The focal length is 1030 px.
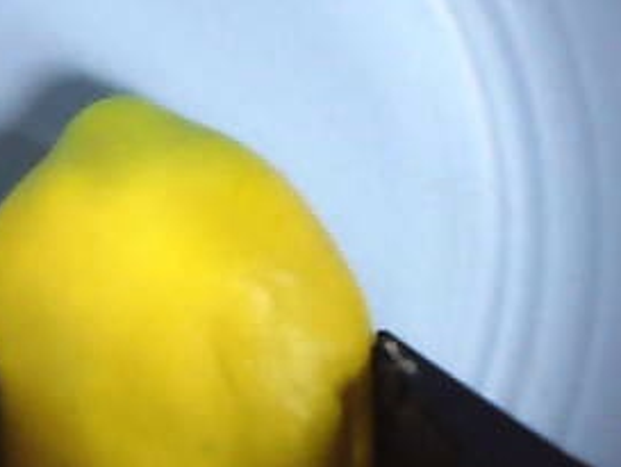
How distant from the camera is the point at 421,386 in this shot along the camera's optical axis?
11.8 centimetres

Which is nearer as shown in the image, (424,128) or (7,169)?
(7,169)

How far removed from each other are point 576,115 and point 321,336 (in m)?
0.09

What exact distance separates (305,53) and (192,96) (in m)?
0.02

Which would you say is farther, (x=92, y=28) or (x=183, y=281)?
(x=92, y=28)

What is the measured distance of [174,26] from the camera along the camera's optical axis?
0.17 m

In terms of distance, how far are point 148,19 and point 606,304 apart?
98 millimetres

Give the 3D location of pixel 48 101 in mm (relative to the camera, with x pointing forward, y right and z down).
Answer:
(167, -43, -22)

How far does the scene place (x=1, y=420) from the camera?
122 millimetres

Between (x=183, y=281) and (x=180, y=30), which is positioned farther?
(x=180, y=30)

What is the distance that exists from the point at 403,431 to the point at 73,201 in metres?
0.05

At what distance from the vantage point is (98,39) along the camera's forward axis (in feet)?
0.55

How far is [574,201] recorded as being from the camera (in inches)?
7.76

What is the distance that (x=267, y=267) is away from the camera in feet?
0.39

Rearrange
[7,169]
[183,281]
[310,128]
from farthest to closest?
[310,128], [7,169], [183,281]

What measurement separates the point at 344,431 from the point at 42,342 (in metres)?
0.04

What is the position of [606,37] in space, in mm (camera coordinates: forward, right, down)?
(188, 51, -35)

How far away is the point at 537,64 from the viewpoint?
19.2cm

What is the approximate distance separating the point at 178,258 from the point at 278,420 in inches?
0.82

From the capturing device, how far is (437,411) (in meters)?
0.11

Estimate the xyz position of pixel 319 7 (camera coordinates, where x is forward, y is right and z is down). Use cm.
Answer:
(18.5, 0.2, -4.1)

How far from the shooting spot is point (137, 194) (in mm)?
121

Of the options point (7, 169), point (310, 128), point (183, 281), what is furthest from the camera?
point (310, 128)
